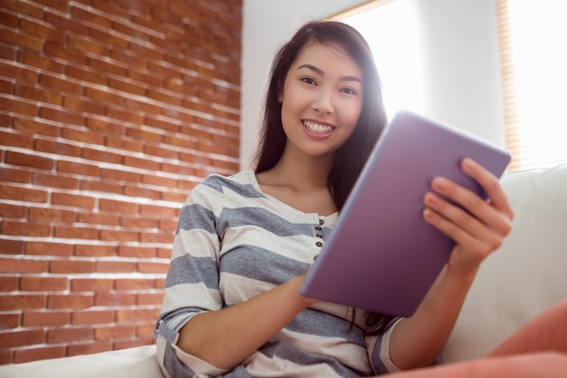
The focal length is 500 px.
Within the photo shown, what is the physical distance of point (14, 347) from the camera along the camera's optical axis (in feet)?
7.16

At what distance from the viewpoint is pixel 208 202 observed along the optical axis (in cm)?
93

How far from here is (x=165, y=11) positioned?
9.74 feet

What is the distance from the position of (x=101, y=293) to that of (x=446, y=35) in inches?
84.9

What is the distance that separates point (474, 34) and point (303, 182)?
1.81 meters

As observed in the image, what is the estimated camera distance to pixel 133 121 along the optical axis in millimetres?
2721

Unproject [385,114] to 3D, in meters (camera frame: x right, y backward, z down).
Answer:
(0.22, -1.08, -0.16)

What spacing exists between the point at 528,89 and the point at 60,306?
239 cm

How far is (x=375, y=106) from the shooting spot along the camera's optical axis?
106 cm

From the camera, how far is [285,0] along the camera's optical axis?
3.20m

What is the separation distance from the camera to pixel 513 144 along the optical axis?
233 cm

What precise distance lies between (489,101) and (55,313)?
2.26 meters

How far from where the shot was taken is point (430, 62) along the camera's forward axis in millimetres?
2607

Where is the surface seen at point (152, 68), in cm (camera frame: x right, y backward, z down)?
(-74, -286, -68)

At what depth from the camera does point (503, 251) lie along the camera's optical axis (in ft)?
2.74

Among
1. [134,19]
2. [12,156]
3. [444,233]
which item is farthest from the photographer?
[134,19]

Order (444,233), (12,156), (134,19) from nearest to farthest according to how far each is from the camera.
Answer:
(444,233)
(12,156)
(134,19)

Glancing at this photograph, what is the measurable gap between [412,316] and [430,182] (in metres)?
0.30

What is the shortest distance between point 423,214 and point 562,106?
1996 mm

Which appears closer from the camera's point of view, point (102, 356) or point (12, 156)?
point (102, 356)

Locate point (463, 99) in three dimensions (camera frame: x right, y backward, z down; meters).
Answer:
(0.88, -2.46, -0.44)

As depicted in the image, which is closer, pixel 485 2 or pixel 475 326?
pixel 475 326

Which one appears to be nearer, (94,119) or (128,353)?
(128,353)
